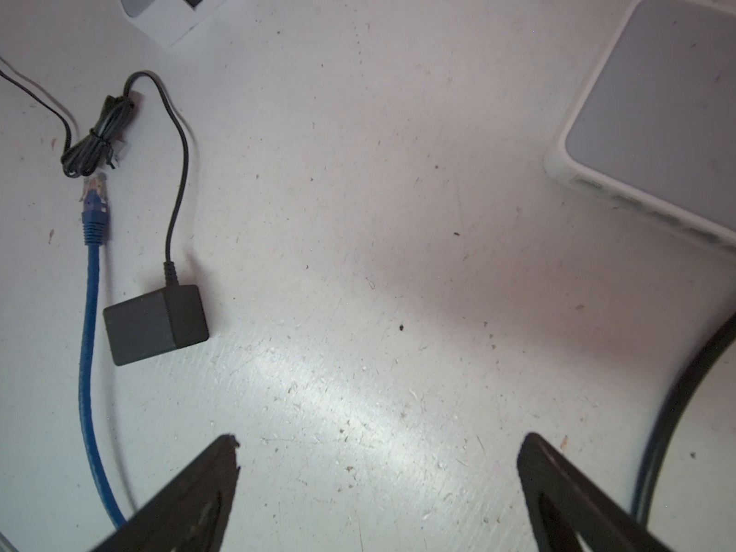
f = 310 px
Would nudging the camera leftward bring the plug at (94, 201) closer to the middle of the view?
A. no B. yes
B
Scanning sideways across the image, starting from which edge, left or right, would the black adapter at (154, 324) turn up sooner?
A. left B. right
A
